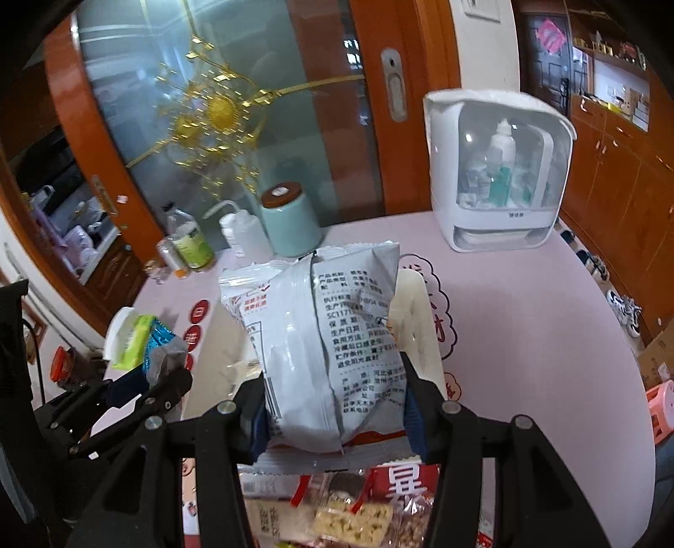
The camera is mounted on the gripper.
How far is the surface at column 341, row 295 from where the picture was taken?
9.6 cm
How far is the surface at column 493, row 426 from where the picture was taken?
6.7 cm
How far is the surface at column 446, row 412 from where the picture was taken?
7.2 cm
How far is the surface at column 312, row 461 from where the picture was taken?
9.2 cm
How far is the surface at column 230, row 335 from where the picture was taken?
39.4 cm
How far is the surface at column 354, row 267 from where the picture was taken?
10.4 cm
